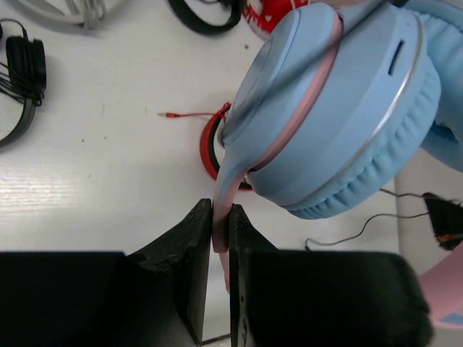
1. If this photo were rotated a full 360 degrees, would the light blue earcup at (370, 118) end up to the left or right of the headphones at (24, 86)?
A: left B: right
B
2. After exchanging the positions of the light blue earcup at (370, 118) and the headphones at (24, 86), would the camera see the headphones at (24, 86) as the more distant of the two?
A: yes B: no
B
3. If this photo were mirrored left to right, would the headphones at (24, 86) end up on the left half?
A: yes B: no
B
